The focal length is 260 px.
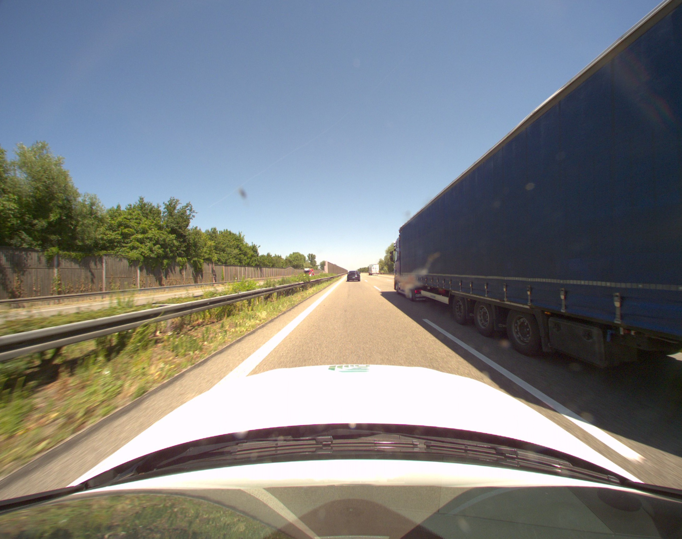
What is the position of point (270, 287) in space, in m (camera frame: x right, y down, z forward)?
(-3.58, 0.93, 12.18)

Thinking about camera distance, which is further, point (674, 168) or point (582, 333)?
point (582, 333)

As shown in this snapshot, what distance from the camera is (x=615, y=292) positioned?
2.86 metres

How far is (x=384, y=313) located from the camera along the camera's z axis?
9.21 metres

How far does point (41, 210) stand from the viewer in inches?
806

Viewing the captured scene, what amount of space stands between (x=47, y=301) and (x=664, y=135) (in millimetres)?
32558

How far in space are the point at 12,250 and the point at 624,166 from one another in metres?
31.4

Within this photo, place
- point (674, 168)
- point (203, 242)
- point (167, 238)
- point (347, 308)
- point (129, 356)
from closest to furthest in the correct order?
point (674, 168), point (129, 356), point (347, 308), point (167, 238), point (203, 242)

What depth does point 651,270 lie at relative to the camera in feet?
8.31

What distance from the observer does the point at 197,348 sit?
198 inches

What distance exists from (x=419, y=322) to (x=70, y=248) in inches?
1230

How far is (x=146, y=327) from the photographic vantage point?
4.95m

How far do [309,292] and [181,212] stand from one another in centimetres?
2834

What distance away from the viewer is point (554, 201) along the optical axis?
370 centimetres

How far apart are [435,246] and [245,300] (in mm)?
7396

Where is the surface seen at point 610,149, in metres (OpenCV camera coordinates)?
(3.02, -1.33, 2.91)

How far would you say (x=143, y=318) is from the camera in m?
4.94

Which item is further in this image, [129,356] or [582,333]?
[129,356]

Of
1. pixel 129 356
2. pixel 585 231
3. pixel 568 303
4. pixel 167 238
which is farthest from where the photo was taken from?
pixel 167 238

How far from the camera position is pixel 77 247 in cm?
2382

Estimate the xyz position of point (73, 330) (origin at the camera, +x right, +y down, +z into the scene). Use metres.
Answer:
(-3.99, 0.91, 3.74)

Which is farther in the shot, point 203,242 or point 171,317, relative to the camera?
point 203,242

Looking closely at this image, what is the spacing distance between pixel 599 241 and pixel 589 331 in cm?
115
